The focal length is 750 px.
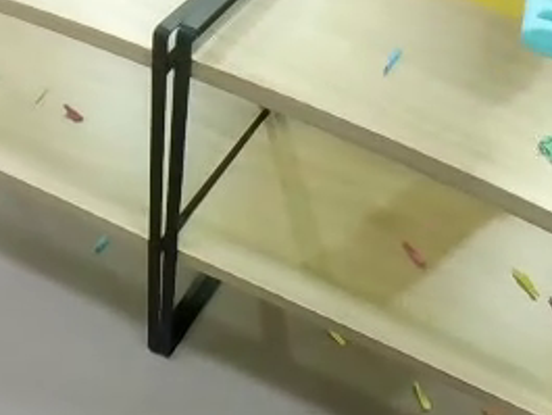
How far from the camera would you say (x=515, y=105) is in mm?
472

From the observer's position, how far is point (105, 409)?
651 millimetres

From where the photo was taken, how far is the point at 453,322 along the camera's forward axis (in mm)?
571

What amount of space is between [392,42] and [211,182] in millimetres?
210

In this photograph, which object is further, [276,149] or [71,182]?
[276,149]

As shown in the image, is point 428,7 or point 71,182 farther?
point 71,182

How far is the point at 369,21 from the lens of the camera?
50.7 cm

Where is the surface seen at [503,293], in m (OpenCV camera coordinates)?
(0.187, 0.067, 0.597)

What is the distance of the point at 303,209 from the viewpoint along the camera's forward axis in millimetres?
626

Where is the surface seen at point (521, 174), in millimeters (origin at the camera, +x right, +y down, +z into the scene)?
(144, -22, 427)

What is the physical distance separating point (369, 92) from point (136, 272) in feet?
1.276

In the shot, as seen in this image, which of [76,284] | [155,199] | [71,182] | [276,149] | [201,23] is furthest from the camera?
[76,284]

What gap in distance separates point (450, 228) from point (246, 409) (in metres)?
0.246

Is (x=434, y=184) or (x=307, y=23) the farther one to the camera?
(x=434, y=184)

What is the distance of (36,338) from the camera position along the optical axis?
690 mm

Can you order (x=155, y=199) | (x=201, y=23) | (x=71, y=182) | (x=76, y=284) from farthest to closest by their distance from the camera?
1. (x=76, y=284)
2. (x=71, y=182)
3. (x=155, y=199)
4. (x=201, y=23)

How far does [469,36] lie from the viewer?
51.9 centimetres

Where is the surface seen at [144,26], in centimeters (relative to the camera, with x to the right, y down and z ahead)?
(-8.3, -11.8, 47.0)

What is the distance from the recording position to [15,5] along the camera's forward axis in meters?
0.476

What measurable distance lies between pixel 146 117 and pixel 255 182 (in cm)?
12.4

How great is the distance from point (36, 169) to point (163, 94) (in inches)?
7.96

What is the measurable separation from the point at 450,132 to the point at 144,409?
38.5cm

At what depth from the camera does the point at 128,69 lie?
0.724 metres
